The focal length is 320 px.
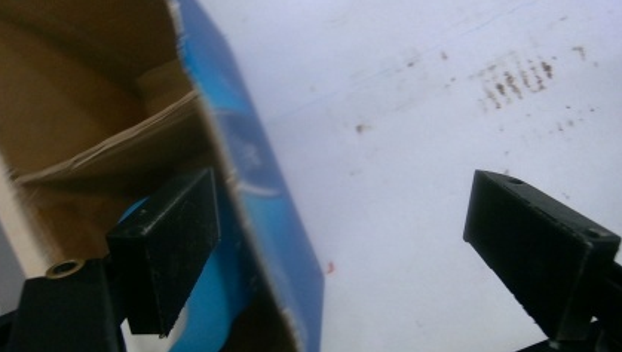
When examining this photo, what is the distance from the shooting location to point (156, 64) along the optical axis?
30.0cm

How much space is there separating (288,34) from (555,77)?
0.252m

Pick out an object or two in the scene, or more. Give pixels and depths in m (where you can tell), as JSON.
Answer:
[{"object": "blue box wall", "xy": [250, 167]}, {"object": "white sheet", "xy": [411, 146], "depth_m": 0.304}]

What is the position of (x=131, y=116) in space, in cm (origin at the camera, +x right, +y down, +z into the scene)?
(-15.5, -5.1, 27.6)

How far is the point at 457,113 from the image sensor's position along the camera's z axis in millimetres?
301

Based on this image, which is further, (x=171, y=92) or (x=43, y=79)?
(x=171, y=92)

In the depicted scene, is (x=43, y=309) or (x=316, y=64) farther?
(x=316, y=64)

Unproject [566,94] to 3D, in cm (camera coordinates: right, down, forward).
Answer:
(23.7, -7.6, 29.7)

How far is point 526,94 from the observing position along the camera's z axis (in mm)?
298

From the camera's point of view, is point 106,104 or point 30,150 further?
point 106,104

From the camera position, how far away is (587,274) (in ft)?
0.206

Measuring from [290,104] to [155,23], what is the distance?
127mm

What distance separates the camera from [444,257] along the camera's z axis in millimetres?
308

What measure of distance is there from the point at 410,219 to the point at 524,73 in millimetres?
172

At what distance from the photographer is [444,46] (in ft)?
0.982

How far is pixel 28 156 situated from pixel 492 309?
375 mm

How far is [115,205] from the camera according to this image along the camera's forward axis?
205 mm

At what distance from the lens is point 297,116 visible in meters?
0.307
